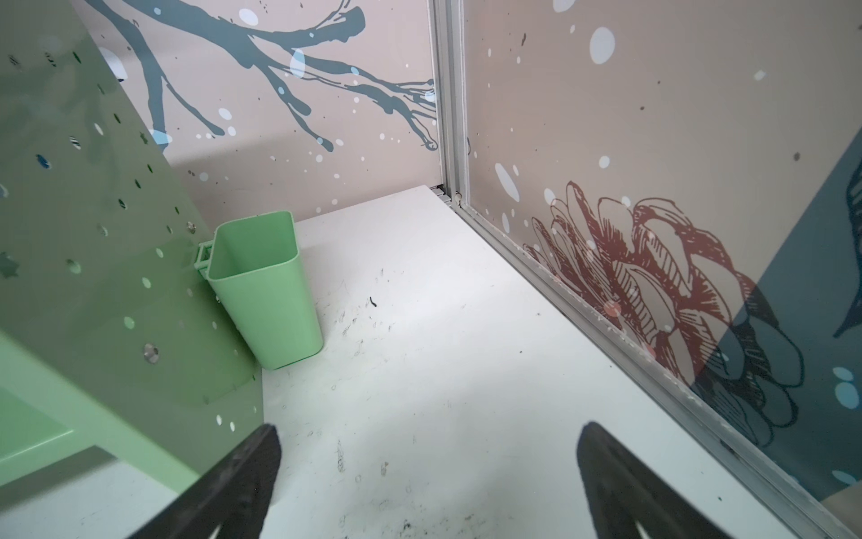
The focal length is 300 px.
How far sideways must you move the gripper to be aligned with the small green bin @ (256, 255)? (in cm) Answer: left 15.8 cm
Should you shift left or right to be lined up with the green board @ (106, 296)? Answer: left
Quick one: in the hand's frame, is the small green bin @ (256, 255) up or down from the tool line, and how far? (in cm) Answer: down 3.2 cm
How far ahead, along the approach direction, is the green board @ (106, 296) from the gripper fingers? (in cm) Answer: 4.6 cm
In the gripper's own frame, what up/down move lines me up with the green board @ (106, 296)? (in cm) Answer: up 2.0 cm
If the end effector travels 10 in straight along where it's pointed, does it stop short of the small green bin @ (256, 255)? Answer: no
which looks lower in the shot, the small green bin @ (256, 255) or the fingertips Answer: the fingertips
